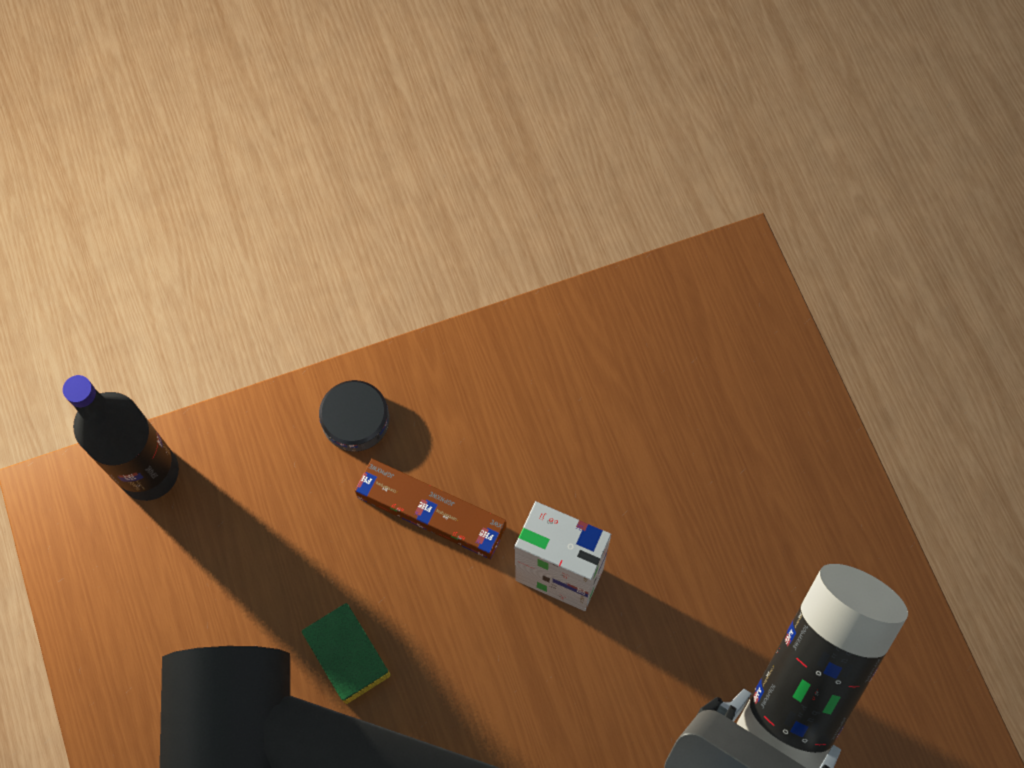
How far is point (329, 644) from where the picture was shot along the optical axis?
65.58 inches

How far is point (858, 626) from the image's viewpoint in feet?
4.21

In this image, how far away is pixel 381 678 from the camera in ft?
5.46

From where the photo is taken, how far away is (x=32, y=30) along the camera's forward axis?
3.11 metres

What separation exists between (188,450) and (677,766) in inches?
31.52

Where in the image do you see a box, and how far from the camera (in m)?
[431,508], 1.721 m

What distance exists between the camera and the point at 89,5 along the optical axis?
10.276 ft

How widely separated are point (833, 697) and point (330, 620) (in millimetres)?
623

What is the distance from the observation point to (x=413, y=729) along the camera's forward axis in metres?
1.67

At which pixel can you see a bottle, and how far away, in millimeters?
[121, 440], 1582 millimeters

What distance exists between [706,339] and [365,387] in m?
0.44

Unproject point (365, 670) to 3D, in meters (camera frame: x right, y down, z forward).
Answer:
(-0.170, 0.332, 1.655)

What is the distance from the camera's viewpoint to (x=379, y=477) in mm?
1735

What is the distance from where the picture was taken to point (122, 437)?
1581 mm

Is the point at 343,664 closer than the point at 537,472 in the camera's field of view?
Yes

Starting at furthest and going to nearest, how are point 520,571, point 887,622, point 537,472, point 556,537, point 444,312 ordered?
point 444,312 → point 537,472 → point 520,571 → point 556,537 → point 887,622

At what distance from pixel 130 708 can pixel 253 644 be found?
0.520 ft

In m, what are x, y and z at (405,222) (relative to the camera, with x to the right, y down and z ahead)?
(-0.219, -0.332, 2.942)

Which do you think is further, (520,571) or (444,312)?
(444,312)
